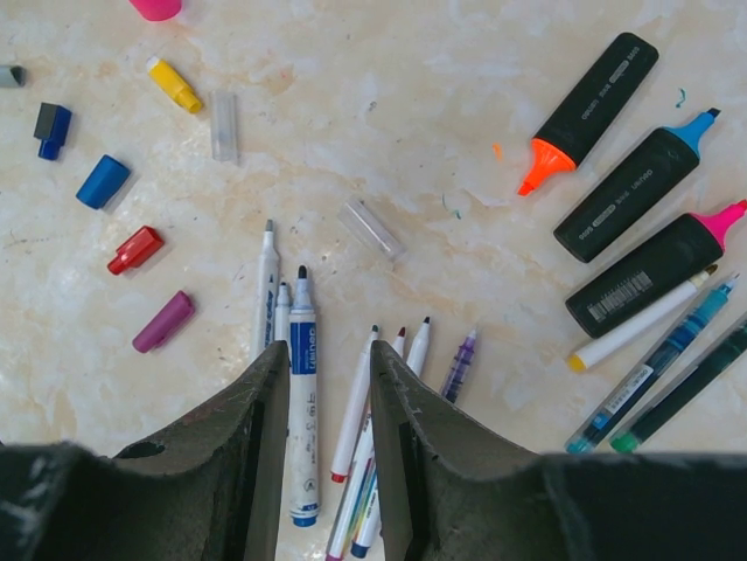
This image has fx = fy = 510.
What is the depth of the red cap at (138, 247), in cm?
30.6
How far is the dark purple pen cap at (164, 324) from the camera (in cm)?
29.6
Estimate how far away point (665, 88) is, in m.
0.266
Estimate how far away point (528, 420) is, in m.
0.266
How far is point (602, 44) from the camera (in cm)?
27.2
